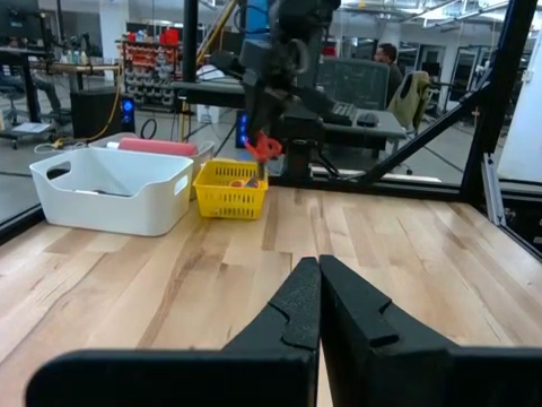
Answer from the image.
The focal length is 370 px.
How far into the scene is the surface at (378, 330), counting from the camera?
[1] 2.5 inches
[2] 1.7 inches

1

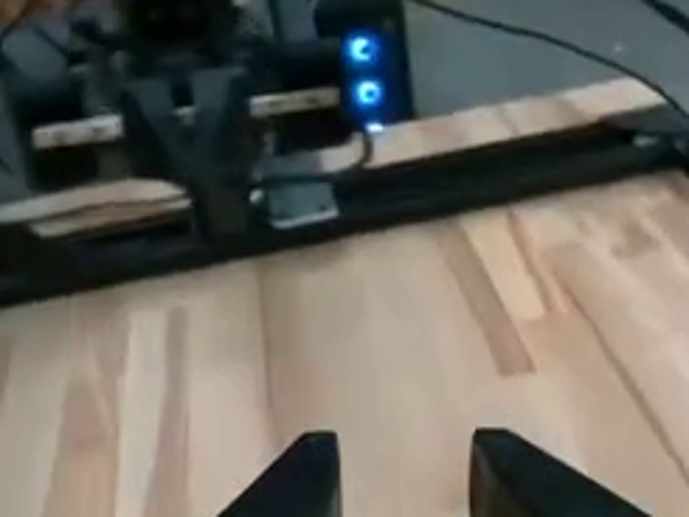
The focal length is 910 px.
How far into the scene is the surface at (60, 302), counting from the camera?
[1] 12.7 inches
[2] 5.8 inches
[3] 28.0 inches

3

